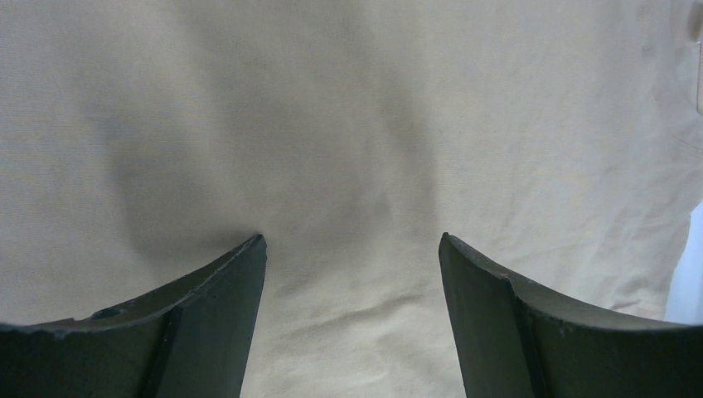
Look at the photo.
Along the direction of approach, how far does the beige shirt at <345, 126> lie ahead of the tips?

Roughly 1.7in.

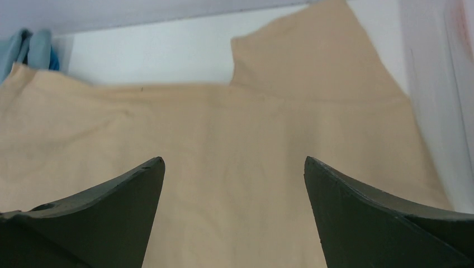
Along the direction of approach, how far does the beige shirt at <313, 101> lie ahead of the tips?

Roughly 6.3in.

